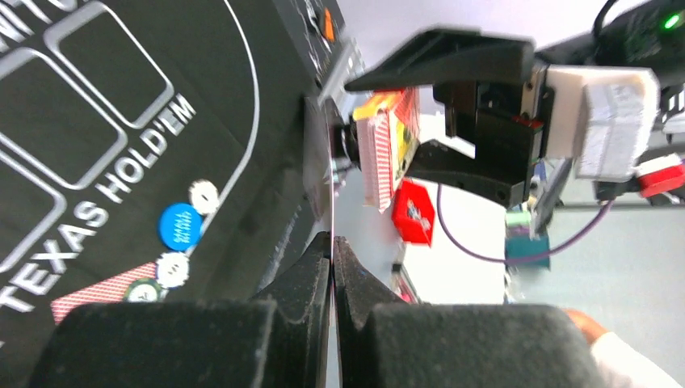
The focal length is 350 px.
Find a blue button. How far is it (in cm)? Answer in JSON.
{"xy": [179, 220], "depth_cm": 37.0}
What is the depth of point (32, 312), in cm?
26.0
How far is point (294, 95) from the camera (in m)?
0.570
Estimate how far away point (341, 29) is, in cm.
73.0
